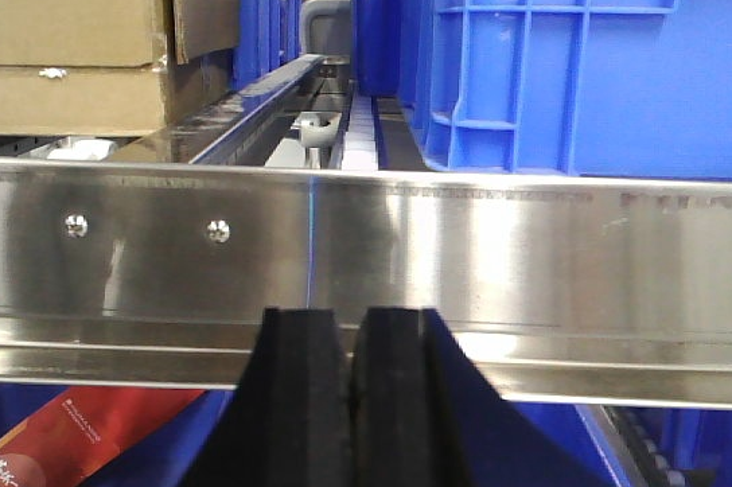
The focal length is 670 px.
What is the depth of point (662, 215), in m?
0.269
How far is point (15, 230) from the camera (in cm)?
27.2
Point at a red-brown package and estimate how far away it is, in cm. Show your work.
Location: (88, 425)
Opposite edges: (31, 416), (81, 482)
Size in pixels = √((81 - 31)² + (482 - 416)²) = 83 px
Real size ≈ 10.2 cm
Distance = focal length × real size / size in pixels = 670 × 10.2 / 83 = 82.3 cm
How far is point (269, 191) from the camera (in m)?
0.268
